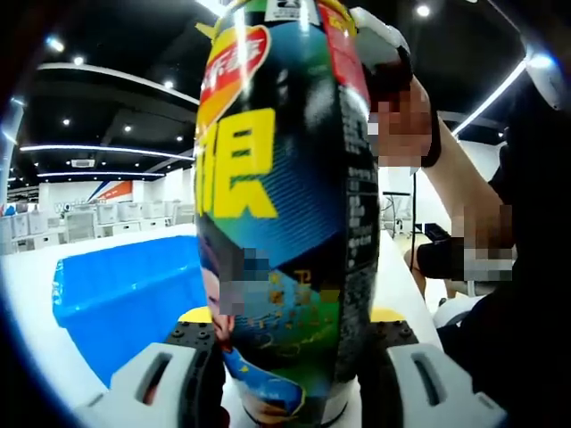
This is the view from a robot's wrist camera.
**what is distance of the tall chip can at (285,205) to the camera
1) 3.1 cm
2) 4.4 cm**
2) 4.4 cm

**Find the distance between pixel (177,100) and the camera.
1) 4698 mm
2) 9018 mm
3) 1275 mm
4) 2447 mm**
4) 2447 mm

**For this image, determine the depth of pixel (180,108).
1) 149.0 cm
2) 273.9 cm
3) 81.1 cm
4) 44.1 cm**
2) 273.9 cm

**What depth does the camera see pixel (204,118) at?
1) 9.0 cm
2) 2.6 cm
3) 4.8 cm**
3) 4.8 cm

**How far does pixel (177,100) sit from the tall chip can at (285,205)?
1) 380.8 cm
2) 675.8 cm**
1) 380.8 cm

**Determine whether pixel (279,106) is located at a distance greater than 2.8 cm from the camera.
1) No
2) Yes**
2) Yes

